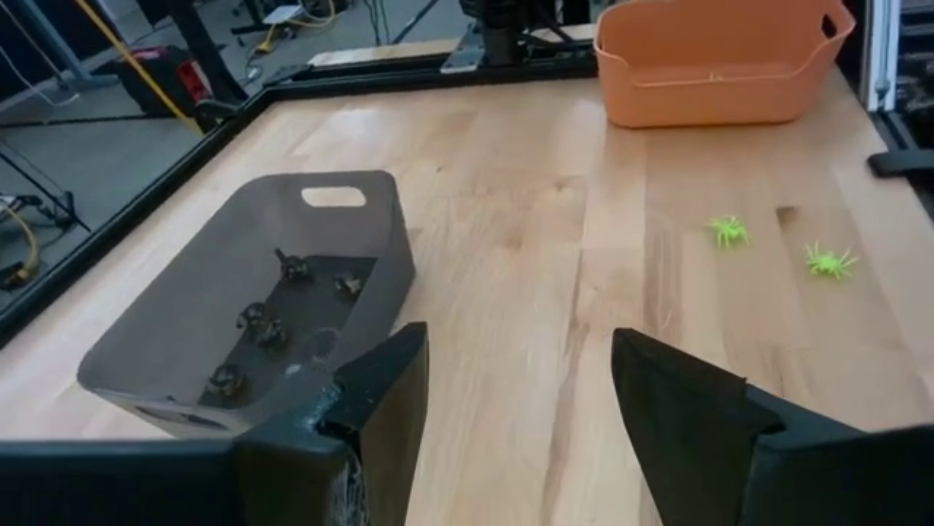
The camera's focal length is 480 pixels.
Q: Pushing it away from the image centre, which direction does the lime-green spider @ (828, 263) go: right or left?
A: right
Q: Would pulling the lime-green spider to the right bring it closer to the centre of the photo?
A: no
